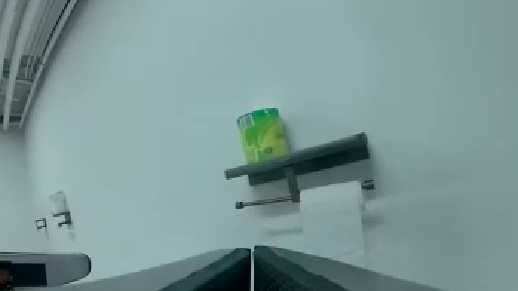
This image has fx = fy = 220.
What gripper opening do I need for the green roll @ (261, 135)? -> 0.093 m
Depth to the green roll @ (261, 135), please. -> 0.436 m
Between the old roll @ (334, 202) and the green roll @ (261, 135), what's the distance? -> 0.183 m
